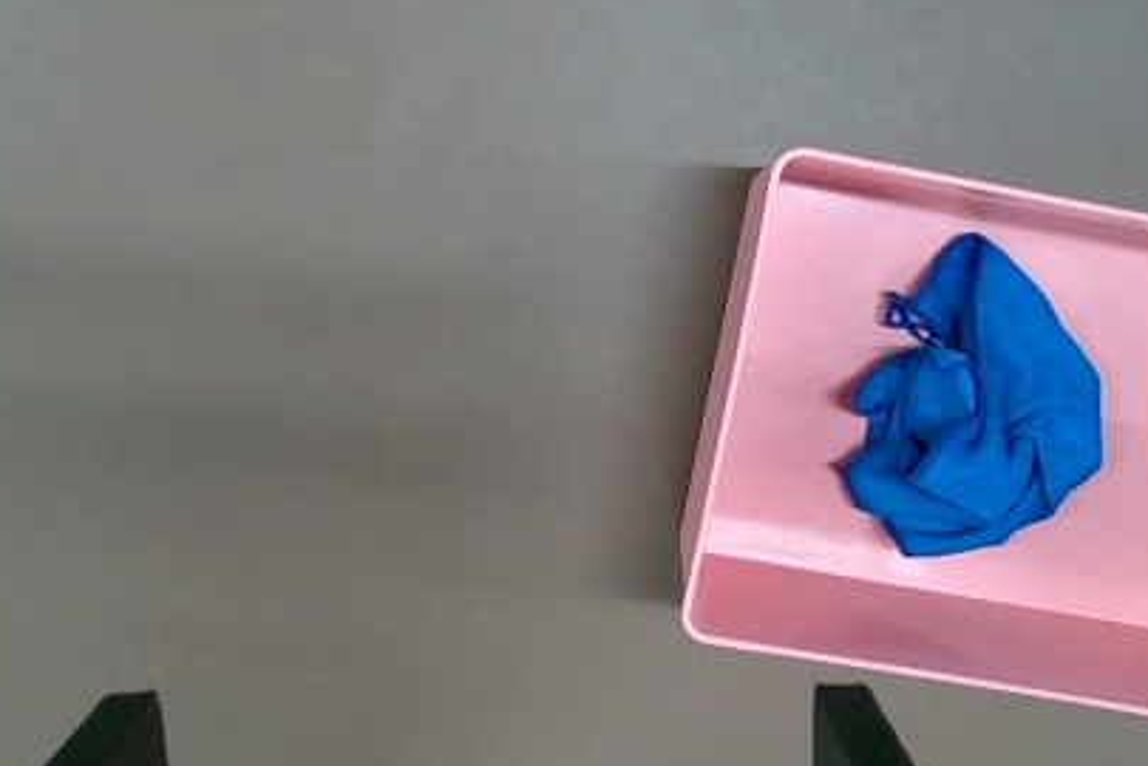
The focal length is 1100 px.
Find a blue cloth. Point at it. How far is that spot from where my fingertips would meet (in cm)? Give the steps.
Where the fingertips would meet: pixel (489, 707), depth ≈ 16.4 cm
Blue cloth: pixel (987, 415), depth ≈ 58.4 cm
Forward = object depth − fingertip depth = 58.4 − 16.4 = 42.0 cm
Right of the fingertips ≈ 23.8 cm
Down from the fingertips ≈ -0.2 cm
Total distance = √(forward² + right² + down²) = √(42.0² + 23.8² + (-0.2)²) = 48.3 cm
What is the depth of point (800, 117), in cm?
60.2
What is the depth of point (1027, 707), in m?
0.651
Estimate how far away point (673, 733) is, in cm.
65.4
